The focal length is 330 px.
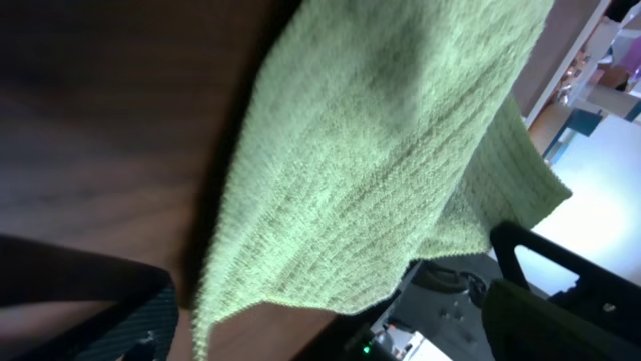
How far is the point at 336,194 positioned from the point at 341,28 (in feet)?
0.203

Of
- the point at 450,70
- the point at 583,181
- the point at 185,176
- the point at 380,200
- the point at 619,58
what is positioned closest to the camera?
the point at 185,176

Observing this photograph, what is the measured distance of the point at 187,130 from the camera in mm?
73

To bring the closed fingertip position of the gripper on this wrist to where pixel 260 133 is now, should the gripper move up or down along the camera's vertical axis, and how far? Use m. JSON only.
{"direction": "up", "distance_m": 0.046}

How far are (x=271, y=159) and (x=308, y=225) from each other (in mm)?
43

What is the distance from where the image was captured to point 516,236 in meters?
0.192

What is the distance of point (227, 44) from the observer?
0.226ft

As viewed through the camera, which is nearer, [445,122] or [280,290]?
[445,122]

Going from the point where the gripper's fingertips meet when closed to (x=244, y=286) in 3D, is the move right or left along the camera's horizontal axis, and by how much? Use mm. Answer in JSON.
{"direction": "left", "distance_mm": 30}

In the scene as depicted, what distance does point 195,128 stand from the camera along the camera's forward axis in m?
0.074

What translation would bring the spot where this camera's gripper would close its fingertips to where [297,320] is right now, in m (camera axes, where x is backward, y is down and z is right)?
(-0.130, 0.063, -0.016)

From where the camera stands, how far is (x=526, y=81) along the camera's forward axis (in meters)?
0.492

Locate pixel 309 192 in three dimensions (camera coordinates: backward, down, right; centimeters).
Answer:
(-12.0, 0.4, -0.5)

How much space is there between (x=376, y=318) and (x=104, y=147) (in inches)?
13.27

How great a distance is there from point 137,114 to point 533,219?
21.3 centimetres

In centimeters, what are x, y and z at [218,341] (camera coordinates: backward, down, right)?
(-14.5, 7.2, -4.7)

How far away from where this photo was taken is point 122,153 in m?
0.064

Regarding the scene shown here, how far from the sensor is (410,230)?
147 millimetres

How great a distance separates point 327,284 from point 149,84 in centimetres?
12.7

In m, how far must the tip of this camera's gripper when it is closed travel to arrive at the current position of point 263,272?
0.044

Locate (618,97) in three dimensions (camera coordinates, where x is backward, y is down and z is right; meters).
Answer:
(-1.212, -0.314, 1.114)

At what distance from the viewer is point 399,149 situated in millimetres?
123

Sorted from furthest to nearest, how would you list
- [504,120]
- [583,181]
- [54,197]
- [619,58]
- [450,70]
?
[583,181] → [619,58] → [504,120] → [450,70] → [54,197]

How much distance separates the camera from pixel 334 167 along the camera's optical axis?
118mm

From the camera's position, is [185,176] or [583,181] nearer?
[185,176]

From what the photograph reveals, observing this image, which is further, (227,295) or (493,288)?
(227,295)
